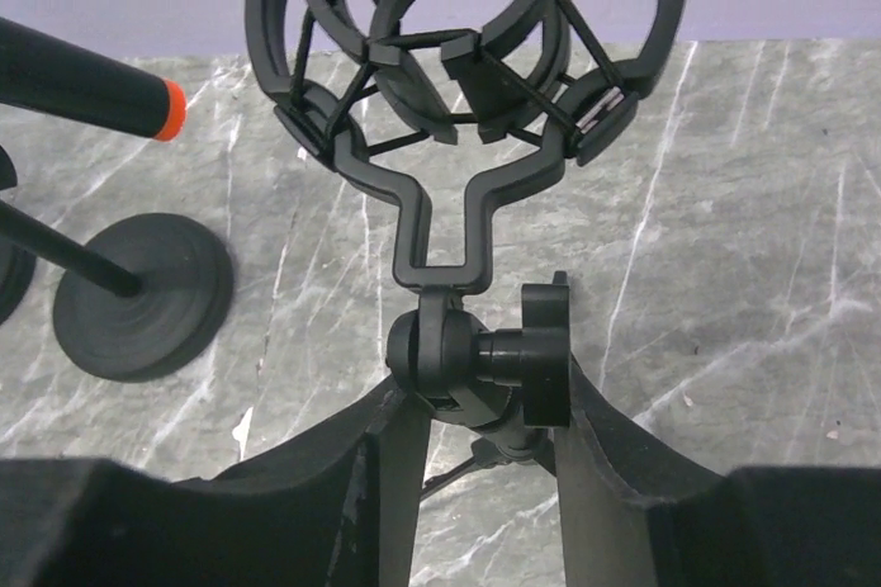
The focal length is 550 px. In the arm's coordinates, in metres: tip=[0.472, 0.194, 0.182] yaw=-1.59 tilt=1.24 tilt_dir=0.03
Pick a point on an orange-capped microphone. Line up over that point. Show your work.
Orange-capped microphone: pixel (33, 72)
Spot straight below the gripper: (490, 370)
Error right in the image ≈ -0.199 m
Error up in the image ≈ 0.134 m
Image right, in the arm's axes = (cos(yaw), sin(yaw)) = (cos(-1.59), sin(-1.59)) = (-0.019, -1.000)
Image up, in the arm's axes = (-sin(yaw), cos(yaw)) = (1.000, -0.019)
Move = error right × image right + error up × image up = -0.199 × (-0.019, -1.000) + 0.134 × (1.000, -0.019) = (0.138, 0.196) m
Goal = tip + move = (0.472, 0.194) + (0.138, 0.196) = (0.610, 0.390) m
Length of the move = √(0.138² + 0.196²) = 0.240 m
Already lined up (within 0.02 m)? 0.240 ≥ 0.02, so no
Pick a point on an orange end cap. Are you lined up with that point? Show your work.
Orange end cap: pixel (179, 104)
Spot straight below the gripper: (490, 370)
Error right in the image ≈ -0.178 m
Error up in the image ≈ 0.161 m
Image right, in the arm's axes = (cos(yaw), sin(yaw)) = (cos(-1.59), sin(-1.59)) = (-0.019, -1.000)
Image up, in the arm's axes = (-sin(yaw), cos(yaw)) = (1.000, -0.019)
Move = error right × image right + error up × image up = -0.178 × (-0.019, -1.000) + 0.161 × (1.000, -0.019) = (0.164, 0.175) m
Goal = tip + move = (0.472, 0.194) + (0.164, 0.175) = (0.636, 0.369) m
Length of the move = √(0.164² + 0.175²) = 0.240 m
Lined up (within 0.02 m)? 0.240 ≥ 0.02, so no
